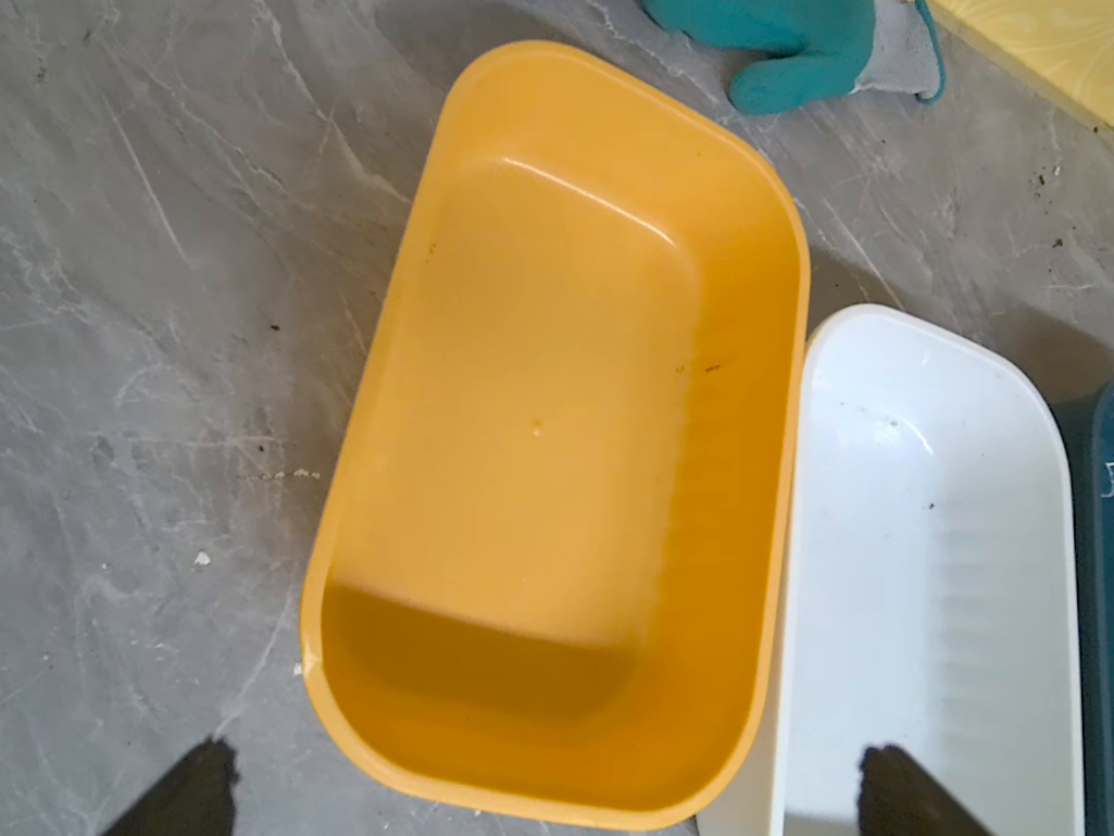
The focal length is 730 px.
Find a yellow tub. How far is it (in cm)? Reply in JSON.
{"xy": [540, 581], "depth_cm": 29.6}
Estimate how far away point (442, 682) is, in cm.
27.3
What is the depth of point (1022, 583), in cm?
34.8
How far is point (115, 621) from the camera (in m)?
0.239
